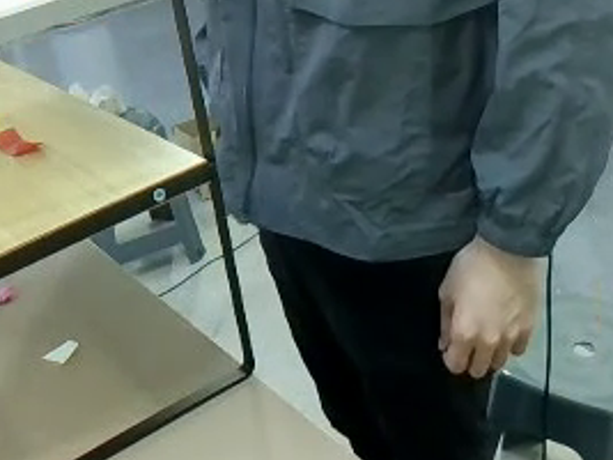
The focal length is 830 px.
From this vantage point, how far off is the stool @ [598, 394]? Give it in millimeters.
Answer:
1109
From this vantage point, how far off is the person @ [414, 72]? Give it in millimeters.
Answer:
616
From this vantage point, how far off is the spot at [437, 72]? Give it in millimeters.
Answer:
614
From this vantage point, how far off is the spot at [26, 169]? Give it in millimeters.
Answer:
500
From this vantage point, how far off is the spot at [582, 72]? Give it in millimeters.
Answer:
513
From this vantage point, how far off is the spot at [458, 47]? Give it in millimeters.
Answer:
605
